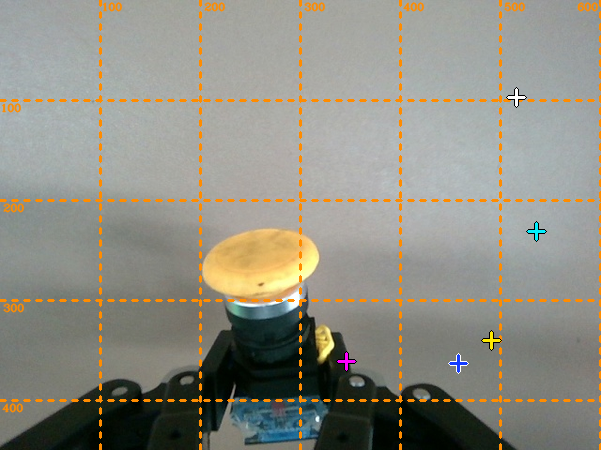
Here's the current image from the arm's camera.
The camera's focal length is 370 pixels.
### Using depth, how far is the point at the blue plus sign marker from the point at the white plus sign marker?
205 mm

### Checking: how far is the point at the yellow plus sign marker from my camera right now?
284 mm

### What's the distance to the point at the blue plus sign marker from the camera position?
282 mm

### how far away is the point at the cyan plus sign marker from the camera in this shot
277 mm

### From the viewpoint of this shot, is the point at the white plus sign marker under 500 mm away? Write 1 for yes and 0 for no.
1

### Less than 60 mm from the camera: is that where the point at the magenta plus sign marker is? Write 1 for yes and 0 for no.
0

